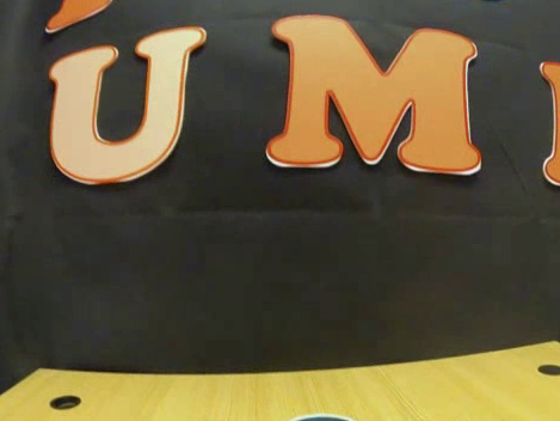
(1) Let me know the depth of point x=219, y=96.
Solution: Close to 66.0 cm.
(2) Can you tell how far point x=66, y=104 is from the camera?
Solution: Maybe 66.5 cm.
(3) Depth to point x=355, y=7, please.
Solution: 66.4 cm from the camera.
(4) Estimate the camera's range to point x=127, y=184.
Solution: About 65.8 cm from the camera.
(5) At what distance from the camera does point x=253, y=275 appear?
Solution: The depth is 65.5 cm.
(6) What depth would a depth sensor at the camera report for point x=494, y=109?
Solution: Estimated at 65.8 cm.
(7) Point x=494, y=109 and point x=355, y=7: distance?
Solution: Close to 35.9 cm.
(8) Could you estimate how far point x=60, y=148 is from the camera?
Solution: Depth: 66.1 cm.
